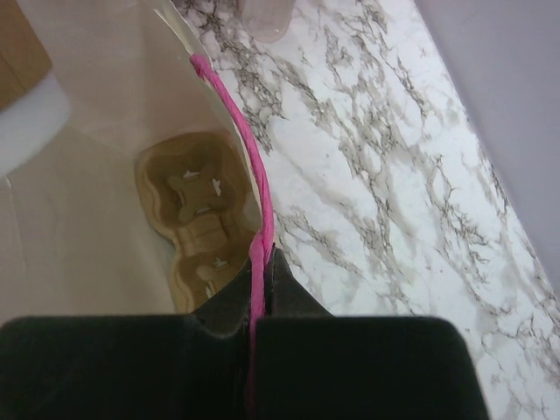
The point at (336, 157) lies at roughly 18.6 in from the camera.
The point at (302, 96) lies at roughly 18.7 in from the camera.
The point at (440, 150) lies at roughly 20.3 in from the camera.
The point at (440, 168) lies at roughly 20.1 in from the camera.
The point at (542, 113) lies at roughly 17.6 in from the camera.
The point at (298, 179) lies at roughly 17.9 in from the camera.
